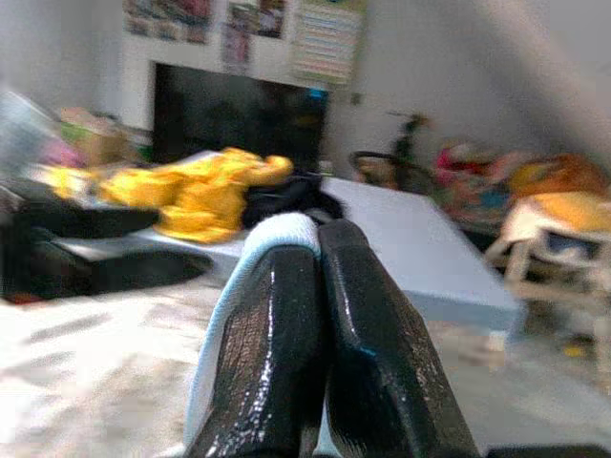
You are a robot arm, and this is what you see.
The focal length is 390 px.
[INFO] the point at [98, 399] z-depth (cm): 112.4
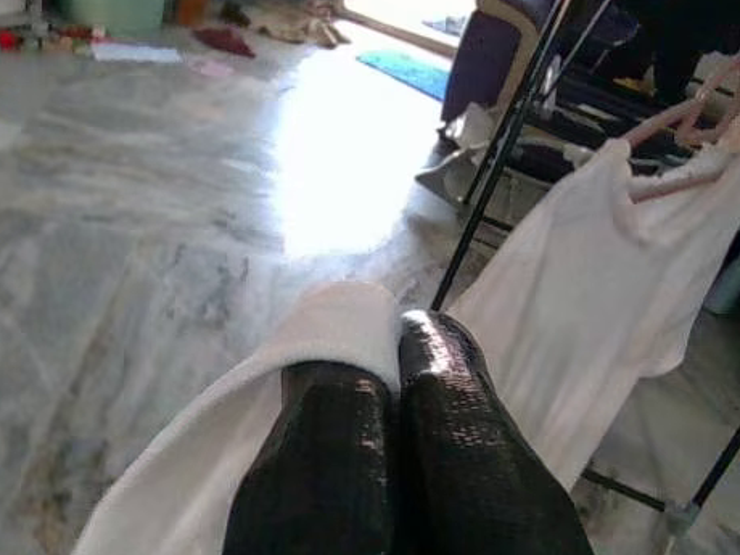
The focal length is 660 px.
[INFO] the point at [671, 513] z-depth (cm): 117.8
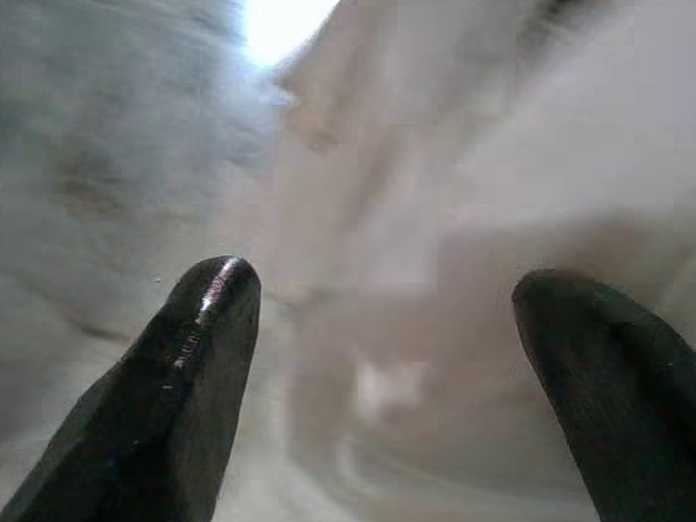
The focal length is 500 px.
[INFO] the point at [61, 191] z-depth (cm): 92.9
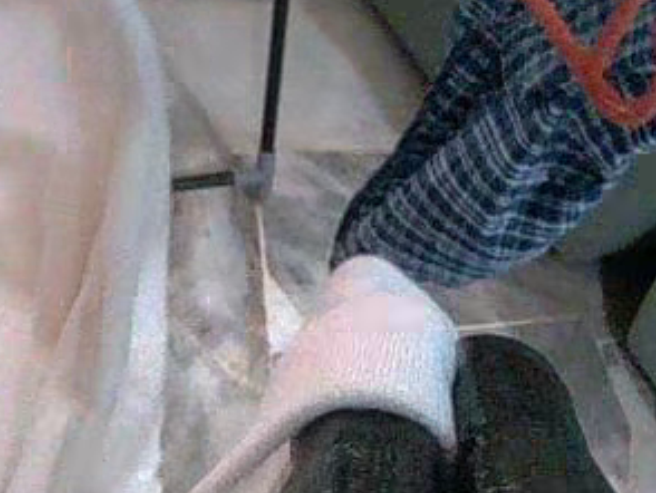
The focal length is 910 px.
[INFO] the point at [190, 271] z-depth (cm): 105.8
